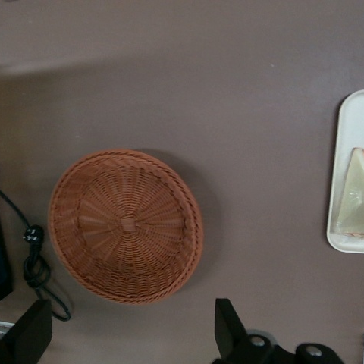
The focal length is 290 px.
true distance the point at 192,40 to the reddish-brown wicker basket at pixel 125,224 ... 35.2 centimetres
the point at 70,82 distance to camera ... 54.7 centimetres
the reddish-brown wicker basket at pixel 125,224 z-depth ... 56.6 centimetres
sensor-to-point at 39,266 distance ... 63.4 centimetres
Distance (the point at 12,81, the point at 61,244) ... 33.4 centimetres
the point at 12,81 depth estimate ... 56.8 centimetres
d(the point at 163,154, the point at 171,38) ... 19.8 centimetres
the point at 61,244 depth from viewpoint ... 56.3 centimetres
